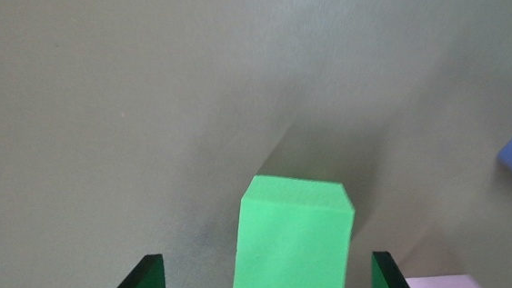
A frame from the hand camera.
Is the green block at pixel (293,246) right of the gripper or left of it?
=> Right
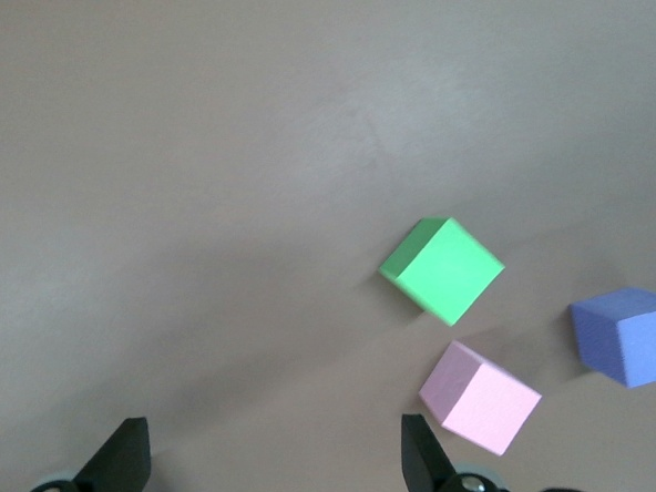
Is the violet-blue cube at pixel (617,336) right of the gripper or left of it?
=> Right
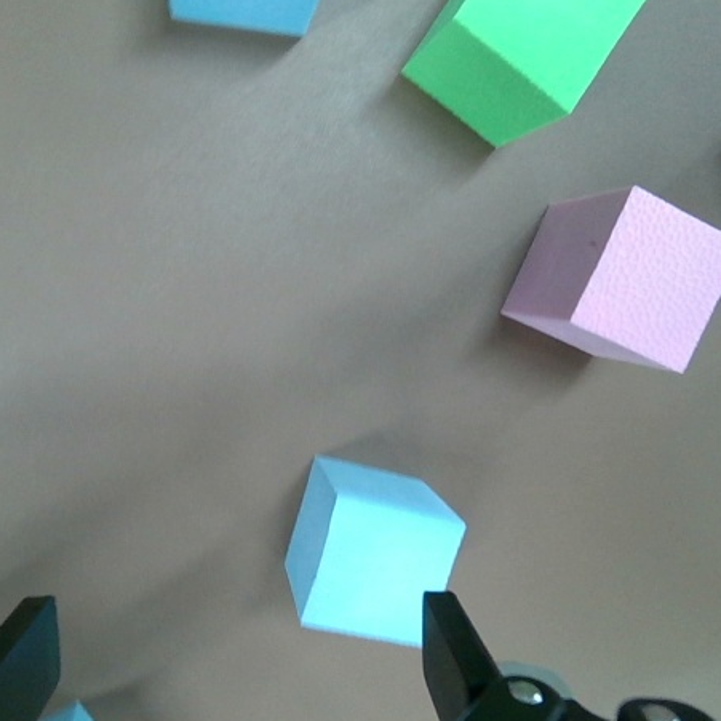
Is the loose light blue block at pixel (373,550) right of the gripper or left of it?
=> Right
